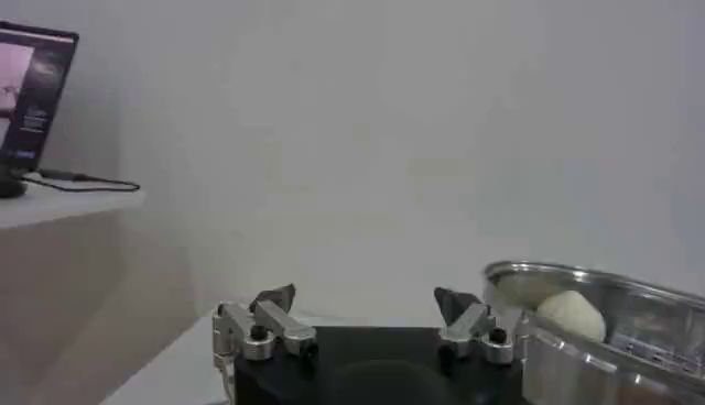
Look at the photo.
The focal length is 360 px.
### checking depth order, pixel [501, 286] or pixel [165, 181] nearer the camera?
pixel [501, 286]

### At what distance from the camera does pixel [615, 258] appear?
0.635 meters

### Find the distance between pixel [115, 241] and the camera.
0.762 meters

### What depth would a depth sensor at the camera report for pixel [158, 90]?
0.718 meters

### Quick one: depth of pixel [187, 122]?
0.716 meters

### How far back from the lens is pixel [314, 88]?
0.673 meters

